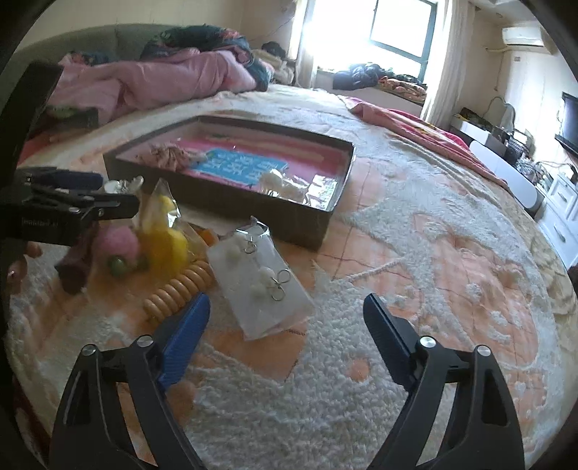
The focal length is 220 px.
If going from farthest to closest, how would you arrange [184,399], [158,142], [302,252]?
1. [158,142]
2. [302,252]
3. [184,399]

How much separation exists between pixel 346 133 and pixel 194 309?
0.53 m

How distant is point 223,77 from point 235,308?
97.0 cm

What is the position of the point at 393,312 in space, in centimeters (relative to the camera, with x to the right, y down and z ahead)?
(7.5, 5.3, 13.7)

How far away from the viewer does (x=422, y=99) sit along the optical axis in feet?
6.38

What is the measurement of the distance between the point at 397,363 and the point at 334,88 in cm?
288.2

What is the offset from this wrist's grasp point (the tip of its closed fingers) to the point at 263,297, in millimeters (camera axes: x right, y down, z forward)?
(-13, -5, -15)

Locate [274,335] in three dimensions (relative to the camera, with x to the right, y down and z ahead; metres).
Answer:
(-0.007, 0.054, 0.114)

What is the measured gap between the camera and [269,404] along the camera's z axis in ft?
0.28

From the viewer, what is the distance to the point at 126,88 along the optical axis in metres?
0.48

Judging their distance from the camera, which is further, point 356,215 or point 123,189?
point 356,215

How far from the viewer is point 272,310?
0.363 feet

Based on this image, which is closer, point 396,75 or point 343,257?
point 343,257

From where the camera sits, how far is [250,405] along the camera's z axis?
84mm

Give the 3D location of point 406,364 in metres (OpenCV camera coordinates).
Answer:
(0.044, 0.046, 0.062)

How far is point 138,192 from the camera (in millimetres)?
157

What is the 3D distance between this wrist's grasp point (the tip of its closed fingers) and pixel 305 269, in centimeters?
3.5

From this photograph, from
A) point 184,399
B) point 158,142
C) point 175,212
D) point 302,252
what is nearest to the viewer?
point 184,399

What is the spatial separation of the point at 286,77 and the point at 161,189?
2.34 meters

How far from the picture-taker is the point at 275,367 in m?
0.10

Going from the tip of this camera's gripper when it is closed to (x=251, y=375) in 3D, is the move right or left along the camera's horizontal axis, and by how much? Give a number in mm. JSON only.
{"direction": "left", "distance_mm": 19}

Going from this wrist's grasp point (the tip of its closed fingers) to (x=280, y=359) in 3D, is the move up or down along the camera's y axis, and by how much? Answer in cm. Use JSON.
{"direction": "down", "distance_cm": 2.7}

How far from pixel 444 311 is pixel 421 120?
170.3 cm

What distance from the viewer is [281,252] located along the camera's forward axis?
0.17 metres

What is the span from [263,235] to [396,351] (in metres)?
0.10

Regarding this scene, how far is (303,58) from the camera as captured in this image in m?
1.91

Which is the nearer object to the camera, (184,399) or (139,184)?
(184,399)
